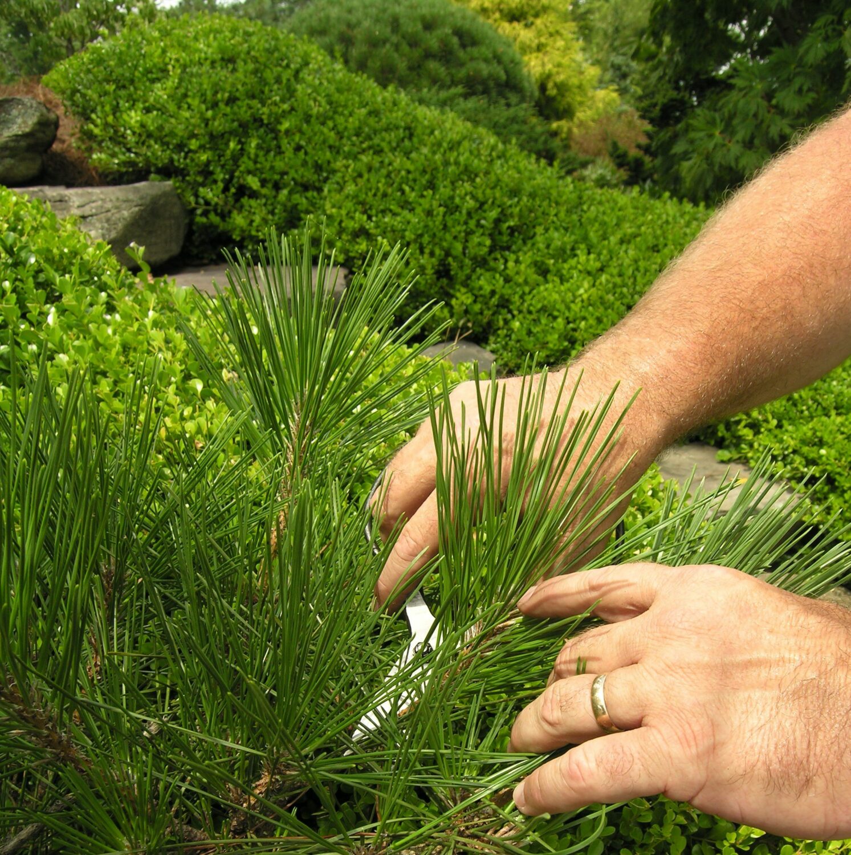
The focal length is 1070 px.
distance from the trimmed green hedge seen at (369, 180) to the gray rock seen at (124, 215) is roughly 74 centimeters
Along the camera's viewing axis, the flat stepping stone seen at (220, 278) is 335 centimeters out.
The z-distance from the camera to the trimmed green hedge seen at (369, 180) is 321 centimeters.
